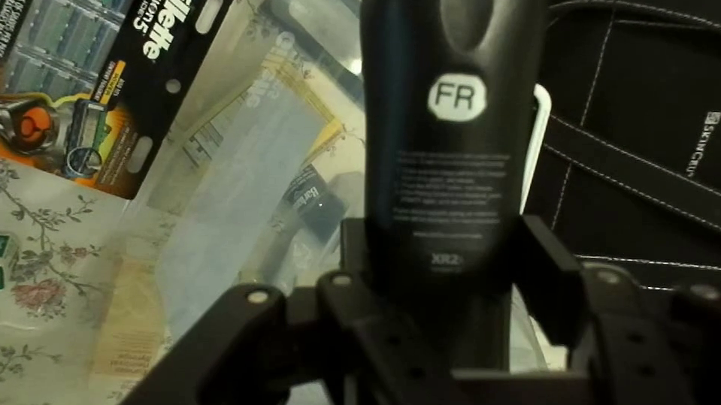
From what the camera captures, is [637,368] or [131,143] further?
[131,143]

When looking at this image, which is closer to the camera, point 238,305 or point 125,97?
point 238,305

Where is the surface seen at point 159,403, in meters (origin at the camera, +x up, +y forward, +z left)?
(-0.032, 0.087, 0.032)

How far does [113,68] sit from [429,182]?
0.328 m

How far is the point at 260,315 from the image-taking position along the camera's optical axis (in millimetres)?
111

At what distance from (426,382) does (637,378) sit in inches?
1.29

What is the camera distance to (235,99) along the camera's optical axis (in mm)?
429

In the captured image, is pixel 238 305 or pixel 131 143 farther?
pixel 131 143

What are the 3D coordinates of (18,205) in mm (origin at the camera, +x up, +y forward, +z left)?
(-2, 425, 268)

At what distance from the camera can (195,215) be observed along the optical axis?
34.5 centimetres

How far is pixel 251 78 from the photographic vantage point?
1.416 feet

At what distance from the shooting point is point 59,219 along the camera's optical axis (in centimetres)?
44.1

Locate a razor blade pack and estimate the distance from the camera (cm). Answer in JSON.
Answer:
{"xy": [86, 53], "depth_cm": 37.9}

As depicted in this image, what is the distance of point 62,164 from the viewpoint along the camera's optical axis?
0.405 m

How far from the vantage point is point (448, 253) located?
148 millimetres

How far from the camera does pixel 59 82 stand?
0.381 m

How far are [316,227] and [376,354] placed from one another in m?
0.415

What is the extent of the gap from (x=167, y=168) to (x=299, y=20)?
159mm
